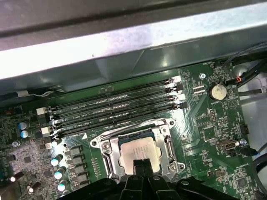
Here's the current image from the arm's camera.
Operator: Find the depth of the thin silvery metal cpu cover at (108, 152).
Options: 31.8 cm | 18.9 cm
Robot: 18.9 cm
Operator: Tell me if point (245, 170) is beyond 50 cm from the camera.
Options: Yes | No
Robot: No
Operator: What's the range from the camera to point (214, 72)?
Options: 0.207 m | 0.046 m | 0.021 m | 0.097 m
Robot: 0.207 m
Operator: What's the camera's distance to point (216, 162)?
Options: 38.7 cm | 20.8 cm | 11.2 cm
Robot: 20.8 cm
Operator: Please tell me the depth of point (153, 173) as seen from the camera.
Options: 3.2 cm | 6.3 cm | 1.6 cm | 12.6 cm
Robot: 12.6 cm
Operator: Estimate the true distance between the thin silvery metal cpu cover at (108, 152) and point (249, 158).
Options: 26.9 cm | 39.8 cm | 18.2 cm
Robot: 18.2 cm
